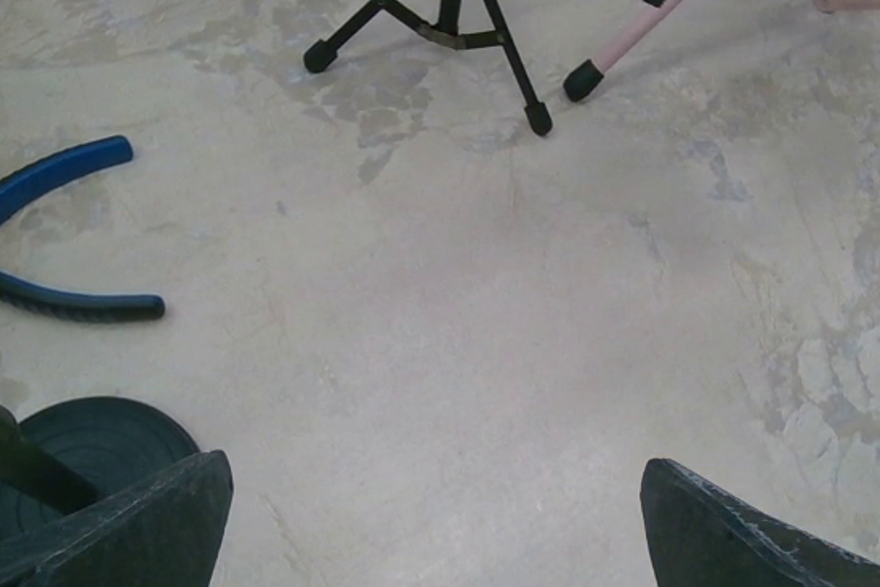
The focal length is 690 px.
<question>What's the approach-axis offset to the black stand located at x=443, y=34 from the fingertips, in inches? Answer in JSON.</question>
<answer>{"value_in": 15.5}</answer>
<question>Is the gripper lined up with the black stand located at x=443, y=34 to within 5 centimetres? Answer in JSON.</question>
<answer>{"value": false}</answer>
